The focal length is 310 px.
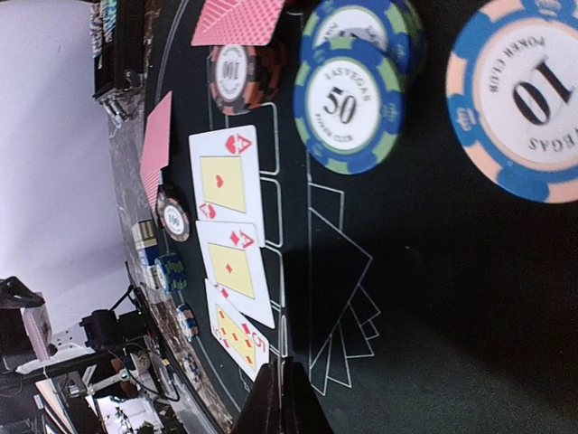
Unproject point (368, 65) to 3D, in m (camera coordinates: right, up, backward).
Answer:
(0.023, 0.039, -0.070)

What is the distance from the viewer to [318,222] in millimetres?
124

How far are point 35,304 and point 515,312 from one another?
420mm

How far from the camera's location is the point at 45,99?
528mm

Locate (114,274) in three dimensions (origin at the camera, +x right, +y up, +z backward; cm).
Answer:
(-46.8, -16.0, -77.5)

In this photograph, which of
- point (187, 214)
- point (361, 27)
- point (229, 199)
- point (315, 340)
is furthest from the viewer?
point (187, 214)

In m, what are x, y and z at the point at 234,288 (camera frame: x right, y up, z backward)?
(-0.031, -0.048, -0.203)

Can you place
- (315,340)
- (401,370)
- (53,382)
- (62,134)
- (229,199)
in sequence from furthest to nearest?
(53,382)
(62,134)
(229,199)
(315,340)
(401,370)

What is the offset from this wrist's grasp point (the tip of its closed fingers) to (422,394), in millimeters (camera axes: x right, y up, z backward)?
(53, -15, -2)

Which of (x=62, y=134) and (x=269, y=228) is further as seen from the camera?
(x=62, y=134)

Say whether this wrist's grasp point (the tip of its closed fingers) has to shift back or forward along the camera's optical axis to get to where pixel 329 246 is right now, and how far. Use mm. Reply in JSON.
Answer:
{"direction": "forward", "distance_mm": 28}

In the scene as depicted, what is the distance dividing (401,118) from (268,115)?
0.255ft

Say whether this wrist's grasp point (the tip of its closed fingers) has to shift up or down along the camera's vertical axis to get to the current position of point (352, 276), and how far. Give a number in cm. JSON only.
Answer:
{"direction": "up", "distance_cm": 3.0}

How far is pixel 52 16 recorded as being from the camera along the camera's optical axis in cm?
46.4

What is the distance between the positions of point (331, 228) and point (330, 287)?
0.087ft

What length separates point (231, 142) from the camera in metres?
0.17

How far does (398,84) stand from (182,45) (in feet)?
0.62

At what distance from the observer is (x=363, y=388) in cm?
12.1

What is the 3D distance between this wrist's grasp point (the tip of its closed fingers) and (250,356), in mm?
129

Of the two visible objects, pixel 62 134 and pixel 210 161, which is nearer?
pixel 210 161

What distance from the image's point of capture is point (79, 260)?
696mm

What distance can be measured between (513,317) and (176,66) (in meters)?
0.25

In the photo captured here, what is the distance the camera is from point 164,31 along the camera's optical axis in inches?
8.79

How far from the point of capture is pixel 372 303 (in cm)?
10.9

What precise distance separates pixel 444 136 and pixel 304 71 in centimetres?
4.6

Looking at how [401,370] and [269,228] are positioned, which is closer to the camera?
[401,370]

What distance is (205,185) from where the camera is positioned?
206 millimetres
